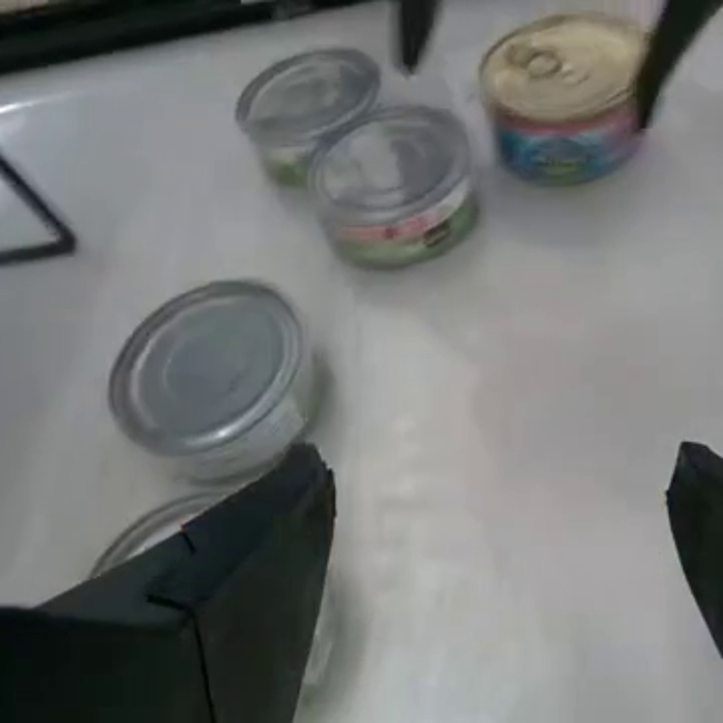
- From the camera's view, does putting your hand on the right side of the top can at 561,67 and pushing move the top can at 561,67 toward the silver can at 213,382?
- Yes.
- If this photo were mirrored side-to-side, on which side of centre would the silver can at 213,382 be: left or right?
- Right.
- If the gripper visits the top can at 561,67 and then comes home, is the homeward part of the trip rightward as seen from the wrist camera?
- No.
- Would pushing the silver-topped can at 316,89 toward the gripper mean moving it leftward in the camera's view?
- No.
